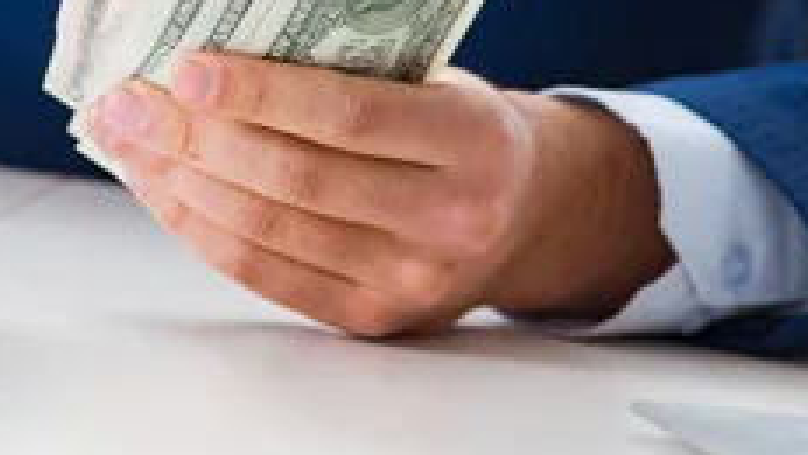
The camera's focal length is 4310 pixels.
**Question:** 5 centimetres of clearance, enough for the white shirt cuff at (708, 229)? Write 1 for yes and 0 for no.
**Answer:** 0

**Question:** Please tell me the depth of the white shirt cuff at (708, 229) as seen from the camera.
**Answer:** about 1.317 metres

